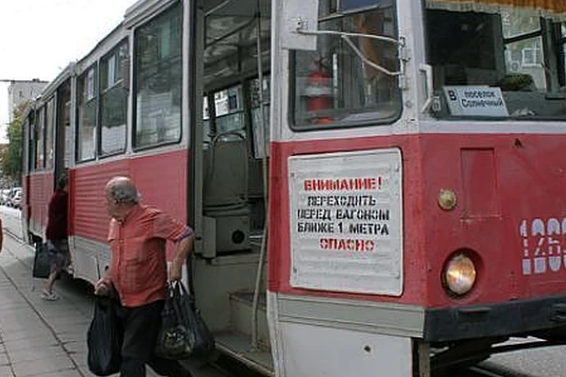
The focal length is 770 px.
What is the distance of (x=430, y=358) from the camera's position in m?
4.16

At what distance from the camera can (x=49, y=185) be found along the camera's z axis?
40.1 feet

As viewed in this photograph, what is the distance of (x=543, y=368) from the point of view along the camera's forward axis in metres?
6.43

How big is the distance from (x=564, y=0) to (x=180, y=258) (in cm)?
290

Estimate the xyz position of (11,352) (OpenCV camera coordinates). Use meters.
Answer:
(-2.61, 1.58, 7.36)

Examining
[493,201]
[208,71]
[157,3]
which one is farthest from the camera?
[208,71]

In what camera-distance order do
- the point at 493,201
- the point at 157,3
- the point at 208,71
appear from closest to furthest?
the point at 493,201
the point at 157,3
the point at 208,71

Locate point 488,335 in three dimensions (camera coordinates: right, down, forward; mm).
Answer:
(1054, 755, 4035)

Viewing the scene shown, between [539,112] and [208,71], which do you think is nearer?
[539,112]

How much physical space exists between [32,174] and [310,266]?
1092 cm

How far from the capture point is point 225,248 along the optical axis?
6.41 meters

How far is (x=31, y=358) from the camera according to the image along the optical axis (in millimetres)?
7090

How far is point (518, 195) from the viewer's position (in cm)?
418

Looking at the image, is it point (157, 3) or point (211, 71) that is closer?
point (157, 3)

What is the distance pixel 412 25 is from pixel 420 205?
0.95 meters

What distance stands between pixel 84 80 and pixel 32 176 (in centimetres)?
516

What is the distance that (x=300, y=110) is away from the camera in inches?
179

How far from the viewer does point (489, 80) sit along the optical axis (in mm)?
4386

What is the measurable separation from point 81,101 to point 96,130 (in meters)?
1.27

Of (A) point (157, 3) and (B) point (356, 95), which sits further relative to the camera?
(A) point (157, 3)

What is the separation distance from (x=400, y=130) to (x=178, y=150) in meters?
2.37

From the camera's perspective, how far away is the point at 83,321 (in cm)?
895

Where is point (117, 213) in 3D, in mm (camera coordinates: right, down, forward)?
(-1129, 168, 5249)
